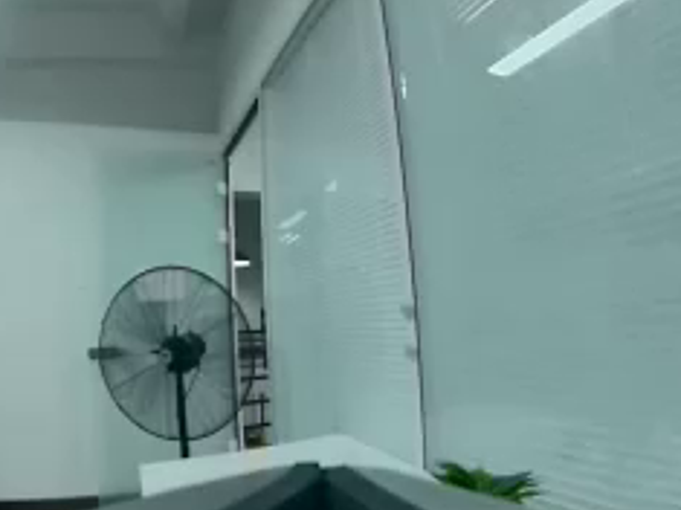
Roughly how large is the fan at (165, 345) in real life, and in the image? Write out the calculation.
Real size ≈ 73.2 cm
Opposite edges: (110, 307), (241, 398)
Size in pixels = √((241 - 110)² + (398 - 307)²) = 160 px
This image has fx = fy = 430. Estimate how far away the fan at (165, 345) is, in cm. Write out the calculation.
Depth = focal length × real size / size in pixels = 430 × 73.2 / 160 = 196.7 cm
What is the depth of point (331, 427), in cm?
135.0
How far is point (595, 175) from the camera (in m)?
0.61
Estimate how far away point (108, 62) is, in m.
2.73
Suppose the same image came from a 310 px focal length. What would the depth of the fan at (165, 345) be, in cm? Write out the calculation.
Depth = focal length × real size / size in pixels = 310 × 73.2 / 160 = 141.8 cm
